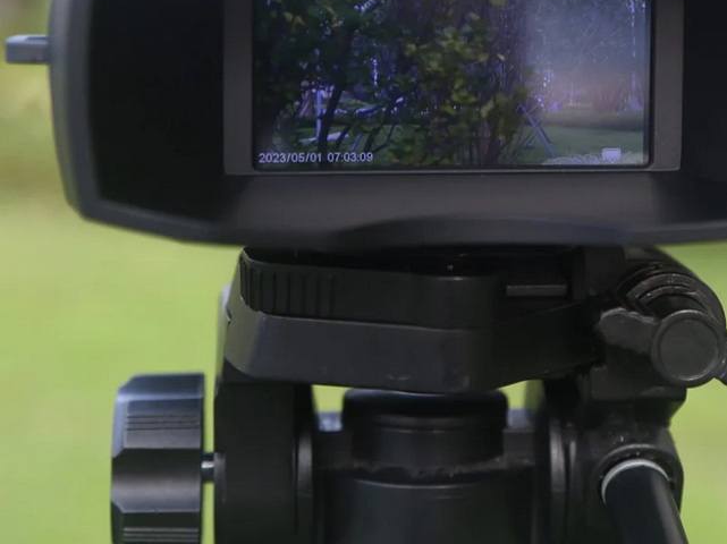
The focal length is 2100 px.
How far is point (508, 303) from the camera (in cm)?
46.7
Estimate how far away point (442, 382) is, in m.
0.45
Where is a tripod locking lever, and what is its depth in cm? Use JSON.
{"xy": [691, 348], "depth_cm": 44.6}
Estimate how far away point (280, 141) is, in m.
0.48
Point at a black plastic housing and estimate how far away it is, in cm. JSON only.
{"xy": [712, 66], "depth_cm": 49.9}
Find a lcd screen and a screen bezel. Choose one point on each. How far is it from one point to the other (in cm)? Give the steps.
Lcd screen: at (450, 57), depth ≈ 47.8 cm
Screen bezel: at (656, 69), depth ≈ 49.1 cm
Difference across the image ≈ 4.8 cm
Depth difference = 49.1 − 47.8 = 1.3 cm
Distance = √(difference across the image² + depth difference²) = √(4.8² + 1.3²) = 5.0 cm
